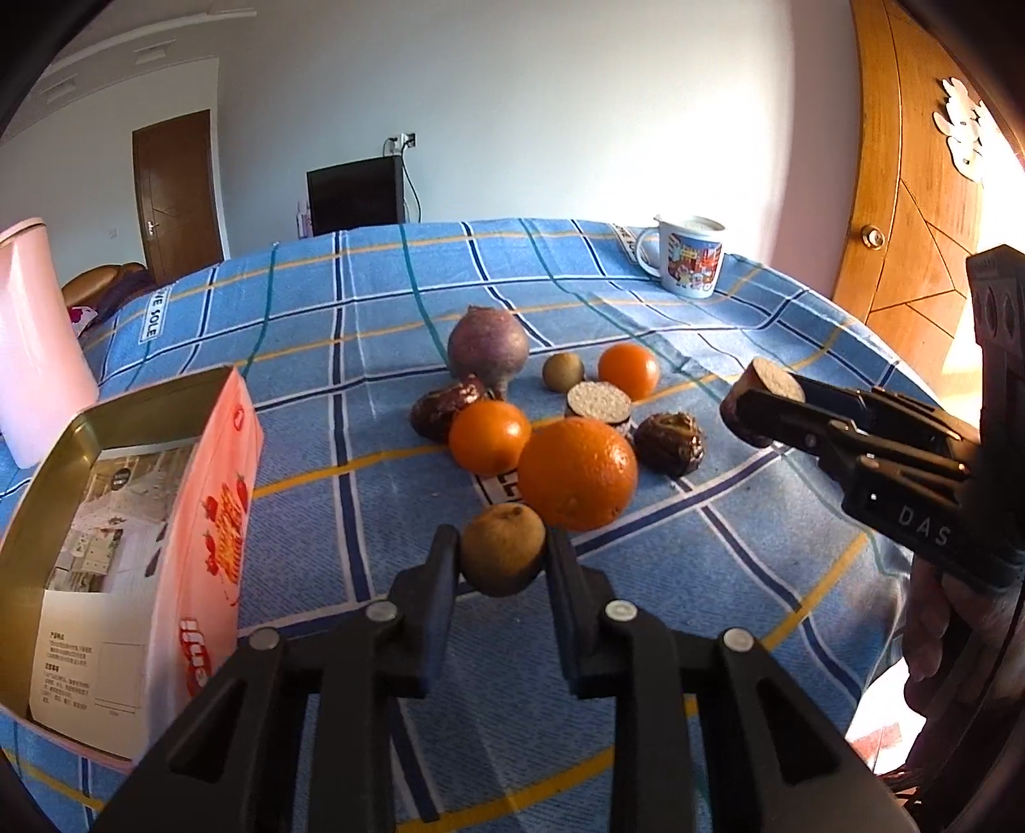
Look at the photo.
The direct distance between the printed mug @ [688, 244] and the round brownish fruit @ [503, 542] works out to 0.439m.
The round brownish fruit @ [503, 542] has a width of 0.023m.
